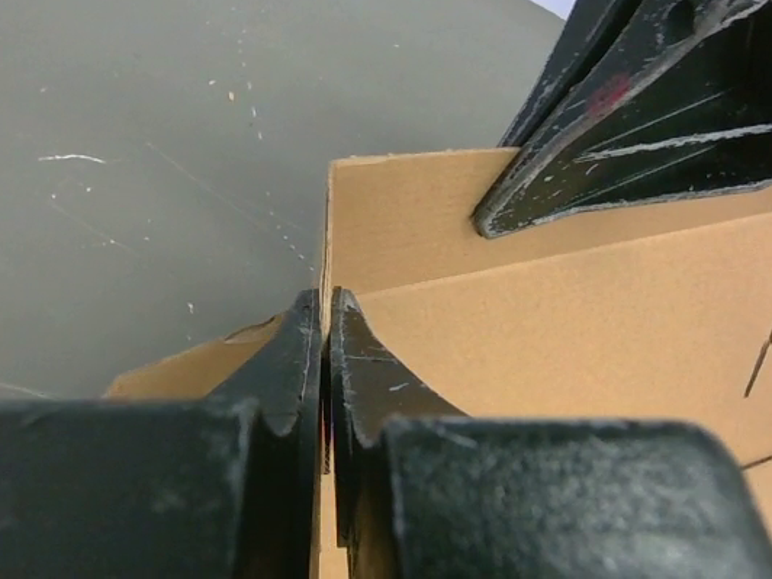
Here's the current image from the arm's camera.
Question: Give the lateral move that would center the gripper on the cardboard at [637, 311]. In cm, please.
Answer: Best guess: 13.0 centimeters right.

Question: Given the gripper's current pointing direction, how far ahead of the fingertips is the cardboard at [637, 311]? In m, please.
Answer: 0.046 meters from the fingertips.

